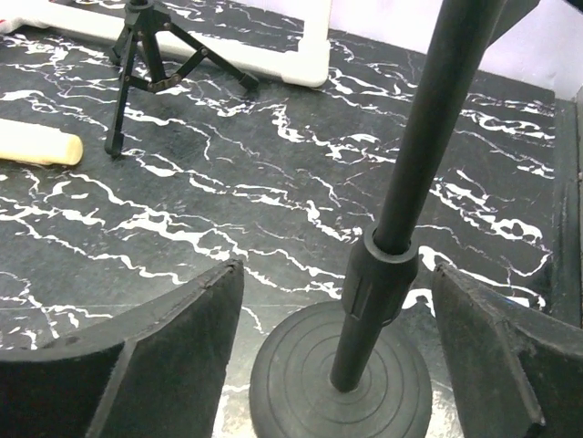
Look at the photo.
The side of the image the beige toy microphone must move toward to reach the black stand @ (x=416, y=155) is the right.
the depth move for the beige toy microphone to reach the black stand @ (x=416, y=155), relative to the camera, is closer
